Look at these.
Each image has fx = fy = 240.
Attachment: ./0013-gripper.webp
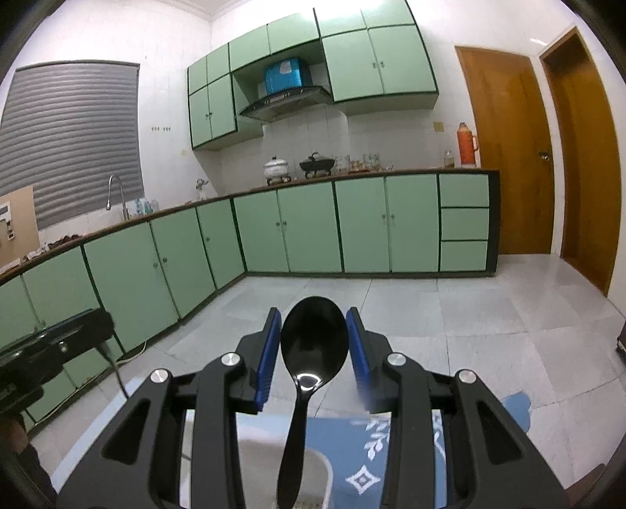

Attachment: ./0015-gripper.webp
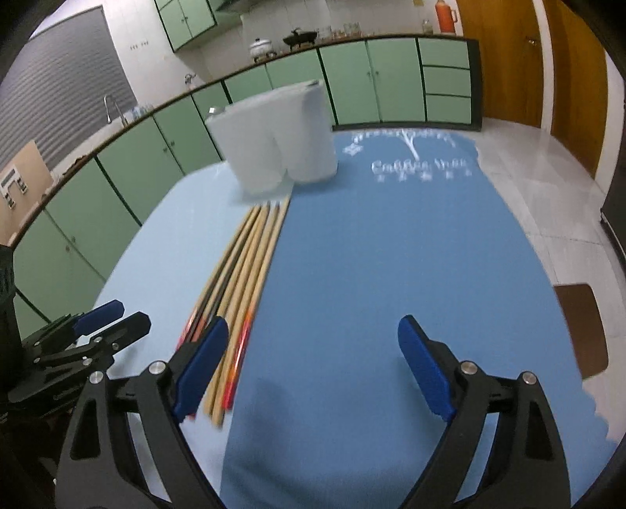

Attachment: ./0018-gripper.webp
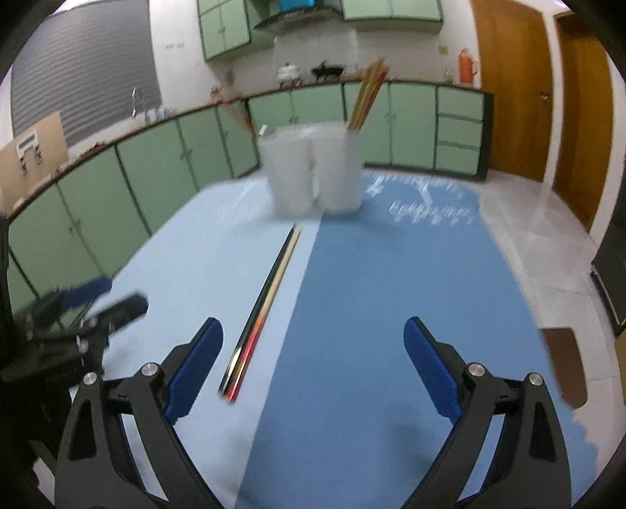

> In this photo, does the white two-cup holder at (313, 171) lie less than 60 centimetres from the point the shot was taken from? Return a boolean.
true
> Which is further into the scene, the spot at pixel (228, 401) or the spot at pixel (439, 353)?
the spot at pixel (228, 401)
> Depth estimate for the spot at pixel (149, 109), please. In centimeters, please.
Looks like 142.4 centimetres.
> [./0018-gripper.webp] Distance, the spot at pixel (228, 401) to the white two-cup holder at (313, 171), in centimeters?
Around 30.1 centimetres.
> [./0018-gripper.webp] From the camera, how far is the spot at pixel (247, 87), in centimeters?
I'd say 222.6 centimetres.
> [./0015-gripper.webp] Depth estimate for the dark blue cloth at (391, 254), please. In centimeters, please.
Depth: 19.1 centimetres.
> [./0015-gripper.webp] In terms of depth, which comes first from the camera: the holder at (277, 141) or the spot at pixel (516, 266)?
Should be the spot at pixel (516, 266).
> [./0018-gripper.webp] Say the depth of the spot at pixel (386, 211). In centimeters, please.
Approximately 34.0 centimetres.
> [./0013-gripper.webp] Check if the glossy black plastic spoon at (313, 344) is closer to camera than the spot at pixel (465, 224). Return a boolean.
true
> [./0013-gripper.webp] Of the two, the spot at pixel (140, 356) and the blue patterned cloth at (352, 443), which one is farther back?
The spot at pixel (140, 356).
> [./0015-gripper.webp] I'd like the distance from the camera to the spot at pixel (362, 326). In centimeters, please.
It's 15.7 centimetres away.
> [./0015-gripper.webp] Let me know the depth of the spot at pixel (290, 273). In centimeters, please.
The depth is 20.5 centimetres.
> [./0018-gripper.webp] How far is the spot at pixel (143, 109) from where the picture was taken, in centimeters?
I'd say 133.8 centimetres.
